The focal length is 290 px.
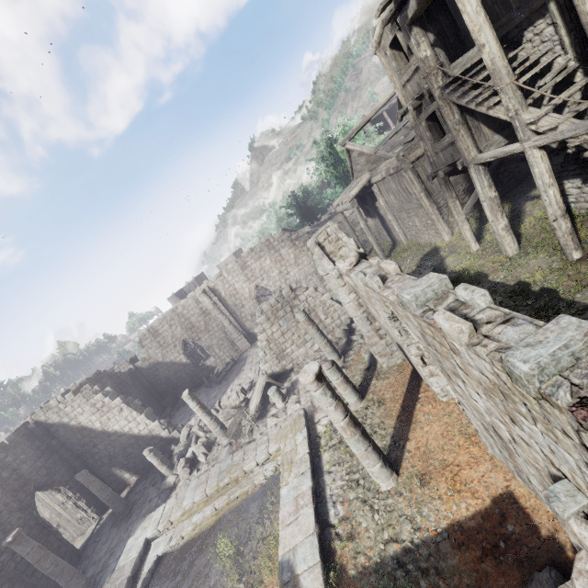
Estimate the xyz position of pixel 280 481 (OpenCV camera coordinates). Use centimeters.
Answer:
(-44, 628, 982)

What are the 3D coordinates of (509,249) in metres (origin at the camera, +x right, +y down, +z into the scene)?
(8.33, -1.72, 11.37)

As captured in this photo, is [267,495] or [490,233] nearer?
[267,495]

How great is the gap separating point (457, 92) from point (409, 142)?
7.34 metres

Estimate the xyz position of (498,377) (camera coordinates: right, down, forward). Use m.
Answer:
(2.42, 0.99, 3.49)

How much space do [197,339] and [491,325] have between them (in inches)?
1013

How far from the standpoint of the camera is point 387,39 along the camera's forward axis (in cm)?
1052

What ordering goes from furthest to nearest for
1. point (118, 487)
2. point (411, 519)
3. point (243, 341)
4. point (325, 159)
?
1. point (325, 159)
2. point (243, 341)
3. point (118, 487)
4. point (411, 519)

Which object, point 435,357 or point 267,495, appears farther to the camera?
point 267,495

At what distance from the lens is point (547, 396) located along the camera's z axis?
265cm

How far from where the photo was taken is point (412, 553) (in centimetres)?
598

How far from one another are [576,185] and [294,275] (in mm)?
18719

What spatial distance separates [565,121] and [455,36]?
7209 mm

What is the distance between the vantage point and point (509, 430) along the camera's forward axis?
4352mm

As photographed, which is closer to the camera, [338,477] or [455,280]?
[338,477]

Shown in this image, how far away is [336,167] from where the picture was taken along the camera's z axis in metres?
31.3

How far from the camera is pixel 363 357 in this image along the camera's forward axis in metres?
13.4

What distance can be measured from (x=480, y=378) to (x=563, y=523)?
176cm

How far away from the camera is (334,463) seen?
941 cm

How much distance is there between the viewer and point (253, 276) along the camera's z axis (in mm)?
25703

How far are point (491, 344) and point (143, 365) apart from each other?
28981mm

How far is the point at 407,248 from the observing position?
20.8 m

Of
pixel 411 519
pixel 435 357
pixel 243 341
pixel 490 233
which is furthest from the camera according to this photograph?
pixel 243 341
